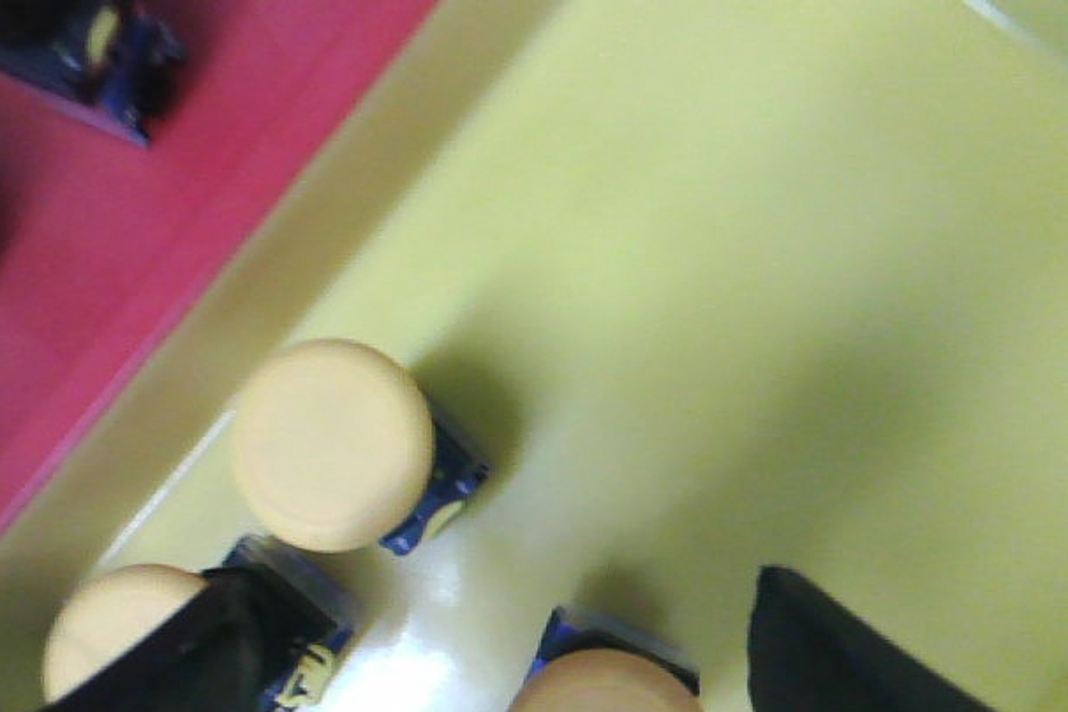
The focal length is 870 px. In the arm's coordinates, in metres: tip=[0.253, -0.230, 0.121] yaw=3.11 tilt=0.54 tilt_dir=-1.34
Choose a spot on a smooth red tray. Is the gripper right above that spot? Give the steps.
Smooth red tray: at (106, 233)
Spot straight below the gripper: (583, 594)
Error right in the image ≈ -0.131 m
Error up in the image ≈ 0.102 m
Image right, in the arm's axes = (cos(yaw), sin(yaw)) = (cos(3.11), sin(3.11)) = (-1.000, 0.032)
Image up, in the arm's axes = (-sin(yaw), cos(yaw)) = (-0.032, -1.000)
Move = error right × image right + error up × image up = -0.131 × (-1.000, 0.032) + 0.102 × (-0.032, -1.000) = (0.128, -0.106) m
Goal = tip + move = (0.253, -0.230) + (0.128, -0.106) = (0.381, -0.336) m
Distance to move = √(0.128² + (-0.106)²) = 0.166 m
Lined up (within 0.02 m)? 0.166 ≥ 0.02, so no
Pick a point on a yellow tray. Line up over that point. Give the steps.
Yellow tray: at (721, 259)
Spot straight below the gripper: (583, 594)
Error right in the image ≈ 0.038 m
Error up in the image ≈ 0.085 m
Image right, in the arm's axes = (cos(yaw), sin(yaw)) = (cos(3.11), sin(3.11)) = (-1.000, 0.032)
Image up, in the arm's axes = (-sin(yaw), cos(yaw)) = (-0.032, -1.000)
Move = error right × image right + error up × image up = 0.038 × (-1.000, 0.032) + 0.085 × (-0.032, -1.000) = (-0.041, -0.084) m
Goal = tip + move = (0.253, -0.230) + (-0.041, -0.084) = (0.212, -0.314) m
Distance to move = √((-0.041)² + (-0.084)²) = 0.093 m
Lined up already (within 0.02 m)? 0.093 ≥ 0.02, so no
